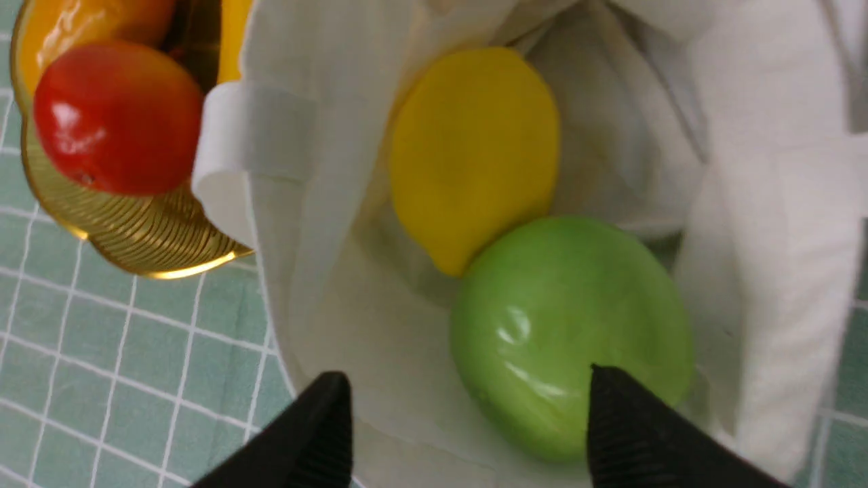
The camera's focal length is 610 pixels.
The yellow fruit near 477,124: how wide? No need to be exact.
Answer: 7 cm.
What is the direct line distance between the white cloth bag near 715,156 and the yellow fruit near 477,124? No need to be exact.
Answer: 10 cm.
